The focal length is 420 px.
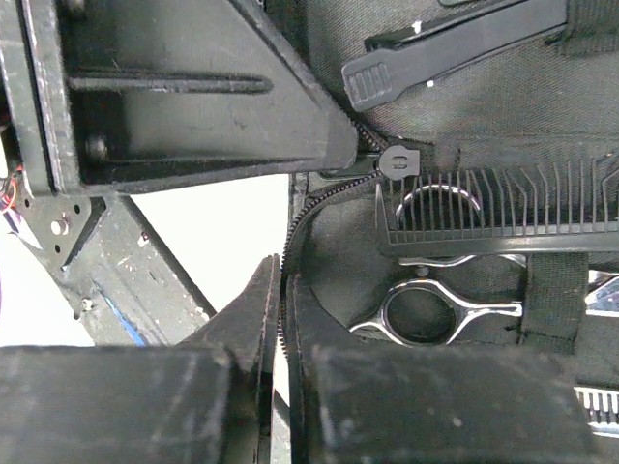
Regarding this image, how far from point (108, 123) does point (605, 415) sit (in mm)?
173

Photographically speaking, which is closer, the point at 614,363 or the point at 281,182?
the point at 614,363

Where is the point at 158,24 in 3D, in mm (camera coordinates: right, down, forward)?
(-36, -49, 97)

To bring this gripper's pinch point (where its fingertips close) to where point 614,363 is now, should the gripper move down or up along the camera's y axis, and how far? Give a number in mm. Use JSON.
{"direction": "down", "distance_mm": 25}

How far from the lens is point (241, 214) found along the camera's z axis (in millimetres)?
198

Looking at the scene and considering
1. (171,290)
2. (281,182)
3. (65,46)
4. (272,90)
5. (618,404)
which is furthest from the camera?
(171,290)

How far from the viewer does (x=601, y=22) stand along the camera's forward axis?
11.5 cm

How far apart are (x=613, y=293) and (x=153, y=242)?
209 millimetres

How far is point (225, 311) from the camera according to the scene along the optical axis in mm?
101

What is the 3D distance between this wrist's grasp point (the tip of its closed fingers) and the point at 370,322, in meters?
0.035

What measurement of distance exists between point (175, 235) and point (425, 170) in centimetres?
14.0

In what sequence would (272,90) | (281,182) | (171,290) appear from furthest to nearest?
(171,290)
(281,182)
(272,90)

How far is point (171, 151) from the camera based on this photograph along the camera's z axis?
0.109 metres

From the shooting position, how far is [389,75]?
0.124 meters

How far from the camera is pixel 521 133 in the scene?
0.428 feet

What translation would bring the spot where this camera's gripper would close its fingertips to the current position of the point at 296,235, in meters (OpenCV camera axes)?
(0.004, -0.016, 0.000)

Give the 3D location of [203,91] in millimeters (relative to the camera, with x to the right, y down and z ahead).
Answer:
(-26, -35, 103)

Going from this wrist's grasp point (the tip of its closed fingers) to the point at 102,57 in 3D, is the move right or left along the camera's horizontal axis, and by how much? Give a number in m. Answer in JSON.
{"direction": "left", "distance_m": 0.039}

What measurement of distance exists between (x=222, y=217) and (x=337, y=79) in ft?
0.284

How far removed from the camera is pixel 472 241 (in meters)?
0.131

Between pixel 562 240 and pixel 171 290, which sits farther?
pixel 171 290

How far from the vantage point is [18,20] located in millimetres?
75

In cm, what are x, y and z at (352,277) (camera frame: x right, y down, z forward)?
(1.6, 1.7, 15.5)

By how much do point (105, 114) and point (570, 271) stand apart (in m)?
0.140

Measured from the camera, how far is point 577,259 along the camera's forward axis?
12.9cm

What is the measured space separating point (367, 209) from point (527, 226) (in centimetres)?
5.1

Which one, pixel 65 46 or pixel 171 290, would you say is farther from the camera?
pixel 171 290
